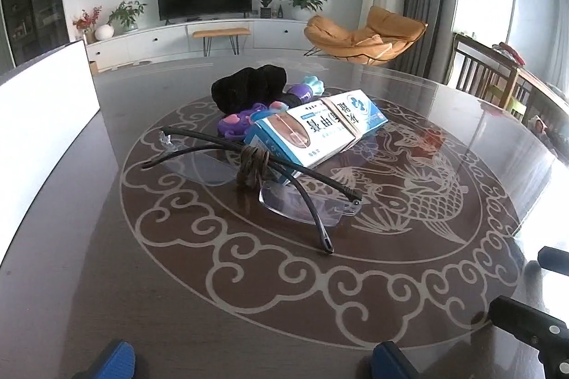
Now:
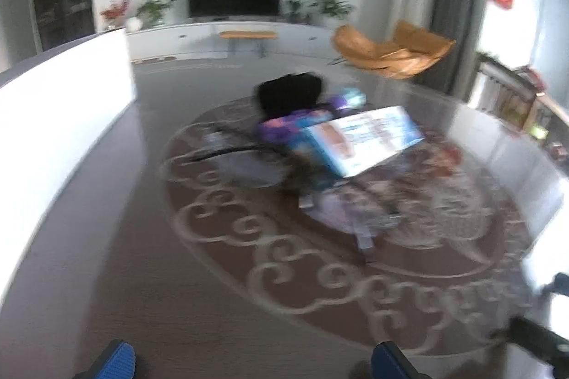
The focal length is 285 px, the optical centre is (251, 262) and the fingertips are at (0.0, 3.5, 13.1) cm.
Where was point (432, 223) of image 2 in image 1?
[402, 206]
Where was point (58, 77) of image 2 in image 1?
[23, 96]
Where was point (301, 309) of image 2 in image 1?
[260, 308]
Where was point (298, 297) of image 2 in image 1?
[256, 295]
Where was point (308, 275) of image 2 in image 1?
[267, 272]
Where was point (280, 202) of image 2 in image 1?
[238, 200]
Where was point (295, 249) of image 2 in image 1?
[254, 246]
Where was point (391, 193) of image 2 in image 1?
[357, 179]
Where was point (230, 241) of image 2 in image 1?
[187, 243]
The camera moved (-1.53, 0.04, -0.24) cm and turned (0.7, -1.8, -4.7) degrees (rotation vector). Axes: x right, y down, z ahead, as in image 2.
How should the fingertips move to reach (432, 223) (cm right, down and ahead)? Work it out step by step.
Same point in image 1: (402, 206)
Lens distortion: too large to triangulate
Depth by eye: about 15.3 cm
Right of the camera: about 11.5 cm
Down from the camera: about -2.5 cm
From the fingertips = (right, down, depth) - fingertips = (11.5, -2.5, 15.3) - (0.0, 3.5, 13.1) = (11.5, -6.0, 2.2) cm
Would closing now pinch that exact spot? no
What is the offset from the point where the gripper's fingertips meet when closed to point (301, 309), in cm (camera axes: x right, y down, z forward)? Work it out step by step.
Same point in image 1: (260, 308)
Lens distortion: small
Without the rotation = (260, 308) rotated by (-0.7, 1.8, 4.7) degrees = (265, 313)
Disparity in x = 265 - 301 = -36 px
Pixels from centre = 265 - 251 = 14 px
Depth = (focal length * move right - pixels from centre * move ahead) / disparity = (285 * (-1.53) - 14 * (-0.24)) / (-36) = (-436.05 - (-3.36)) / (-36) = -432.69 / (-36) = 12.0 cm
Right of the camera = (x - centre x) * depth / focal length = (301 - 251) * 12.0 / 285 = 2.1 cm
Down from the camera = (y - centre y) * depth / focal length = (309 - 262) * 12.0 / 285 = 2.0 cm
From the fingertips = (right, down, depth) - fingertips = (2.1, 2.0, 12.0) - (0.0, 3.5, 13.1) = (2.1, -1.5, -1.1) cm
Would closing now pinch that exact spot? maybe
